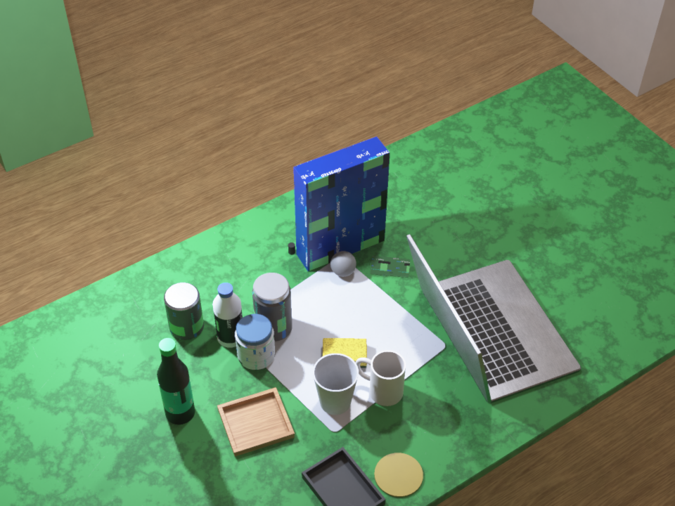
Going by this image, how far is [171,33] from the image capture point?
4.153 meters

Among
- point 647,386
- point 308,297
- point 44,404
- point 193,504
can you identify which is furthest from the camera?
point 647,386

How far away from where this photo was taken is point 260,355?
2.175m

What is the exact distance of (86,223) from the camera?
3501 mm

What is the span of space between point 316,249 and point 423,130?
0.530 meters

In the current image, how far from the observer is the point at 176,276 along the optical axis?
238.3 cm

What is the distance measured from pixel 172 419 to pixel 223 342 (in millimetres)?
207

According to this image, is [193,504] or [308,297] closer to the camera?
[193,504]

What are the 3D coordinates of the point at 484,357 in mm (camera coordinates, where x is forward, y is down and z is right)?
(2230, 218, 307)

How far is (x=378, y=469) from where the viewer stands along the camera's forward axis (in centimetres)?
206.8

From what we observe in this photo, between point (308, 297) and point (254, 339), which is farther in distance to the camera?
point (308, 297)

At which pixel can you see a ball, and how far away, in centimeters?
[343,263], 234.1 centimeters

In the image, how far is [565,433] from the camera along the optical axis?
2.999 m

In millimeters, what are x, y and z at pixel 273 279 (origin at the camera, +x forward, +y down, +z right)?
(2190, 54, -130)

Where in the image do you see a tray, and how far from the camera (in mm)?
[342, 482], 2050 mm

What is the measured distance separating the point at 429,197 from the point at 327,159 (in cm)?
40.3

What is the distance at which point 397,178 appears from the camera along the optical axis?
258.8 centimetres

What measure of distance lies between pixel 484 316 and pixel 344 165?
0.447 metres

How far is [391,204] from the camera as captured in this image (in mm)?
2530
